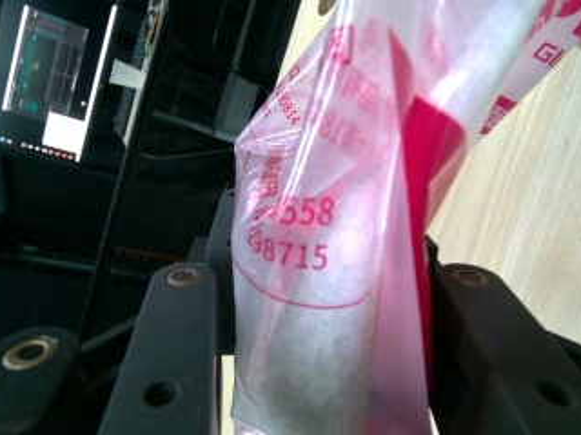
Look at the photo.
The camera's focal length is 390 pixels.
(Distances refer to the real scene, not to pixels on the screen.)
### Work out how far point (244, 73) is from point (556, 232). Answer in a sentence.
The segment joining point (244, 73) and point (556, 232) has a length of 1156 mm.

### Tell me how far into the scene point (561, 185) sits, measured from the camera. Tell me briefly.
Measured from the camera, point (561, 185) is 190 mm away.

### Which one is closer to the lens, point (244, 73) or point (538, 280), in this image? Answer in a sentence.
Looking at point (244, 73) and point (538, 280), what sits nearer the lens is point (538, 280).

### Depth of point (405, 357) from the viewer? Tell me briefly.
Looking through the camera, point (405, 357) is about 64 mm away.

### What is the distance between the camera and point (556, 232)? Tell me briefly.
By my estimate, point (556, 232) is 187 mm from the camera.

